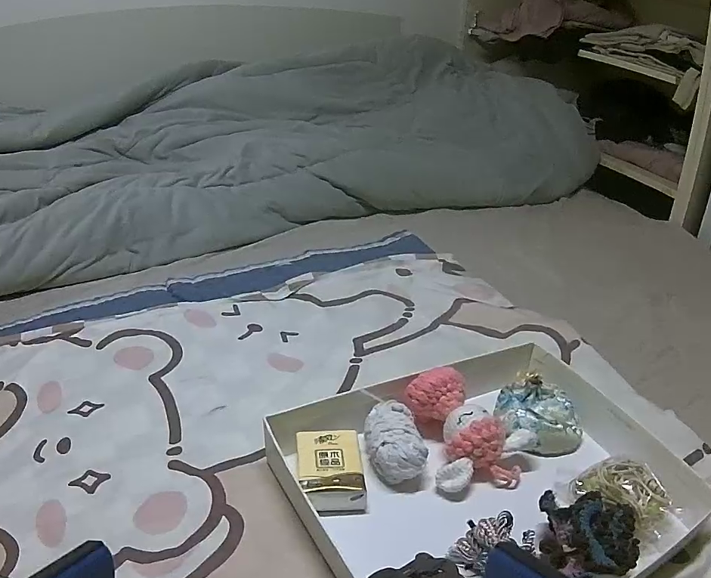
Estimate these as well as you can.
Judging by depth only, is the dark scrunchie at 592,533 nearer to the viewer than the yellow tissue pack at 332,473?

yes

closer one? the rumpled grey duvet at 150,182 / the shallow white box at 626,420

shallow white box

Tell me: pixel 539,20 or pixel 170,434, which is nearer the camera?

pixel 170,434

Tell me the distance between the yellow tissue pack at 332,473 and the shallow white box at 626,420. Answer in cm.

29.5

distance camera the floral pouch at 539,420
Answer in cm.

51.0

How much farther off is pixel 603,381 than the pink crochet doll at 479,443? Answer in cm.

14.6

